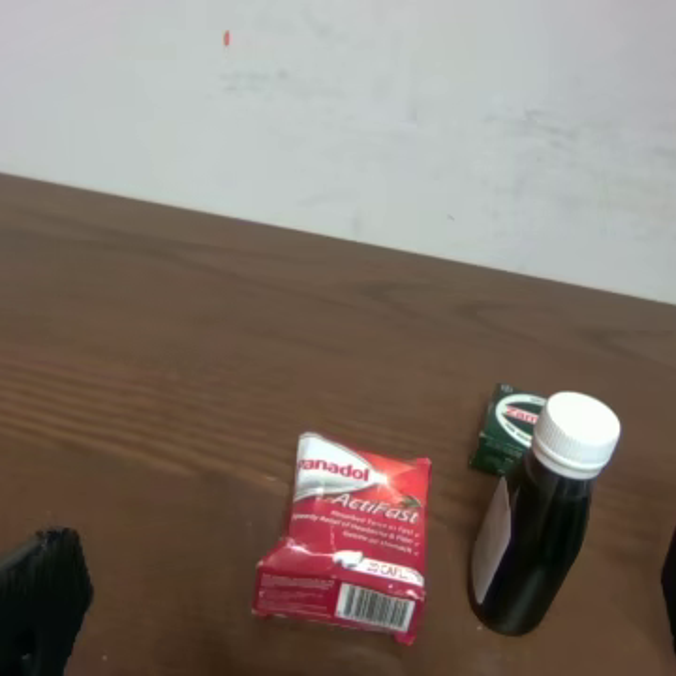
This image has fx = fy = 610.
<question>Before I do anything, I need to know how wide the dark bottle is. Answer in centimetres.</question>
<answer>4.0 centimetres.</answer>
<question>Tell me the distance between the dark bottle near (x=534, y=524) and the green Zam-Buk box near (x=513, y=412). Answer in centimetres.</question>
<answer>13.6 centimetres.</answer>
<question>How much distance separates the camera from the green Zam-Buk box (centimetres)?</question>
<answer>37.1 centimetres.</answer>
